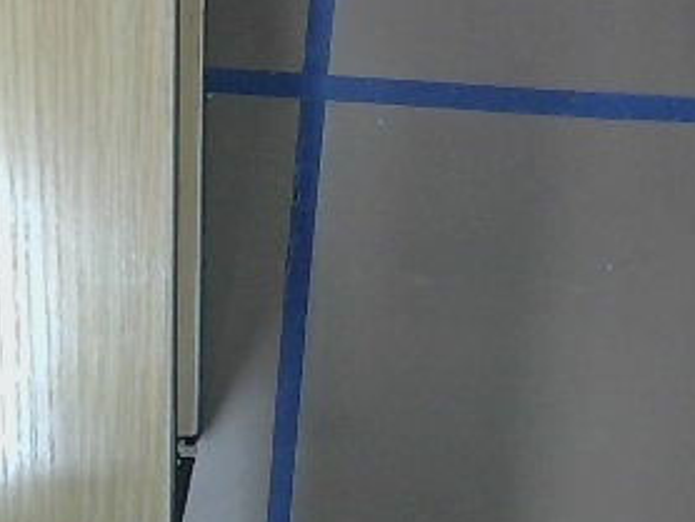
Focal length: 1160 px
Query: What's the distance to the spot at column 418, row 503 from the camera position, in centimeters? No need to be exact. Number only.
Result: 48
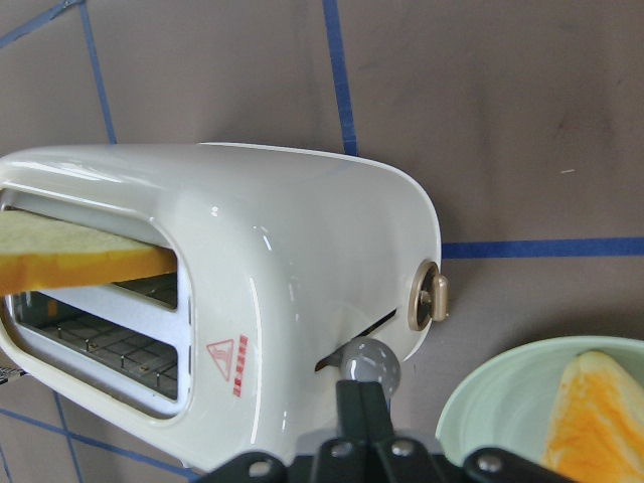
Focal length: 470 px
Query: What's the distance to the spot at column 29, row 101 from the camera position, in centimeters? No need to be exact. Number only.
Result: 48
